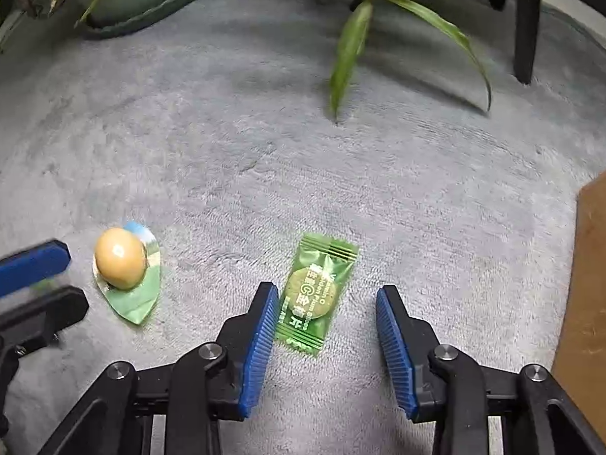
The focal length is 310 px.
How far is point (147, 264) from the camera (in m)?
0.133
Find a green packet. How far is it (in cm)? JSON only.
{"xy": [323, 260], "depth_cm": 12.9}
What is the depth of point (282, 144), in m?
0.152
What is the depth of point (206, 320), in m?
0.124
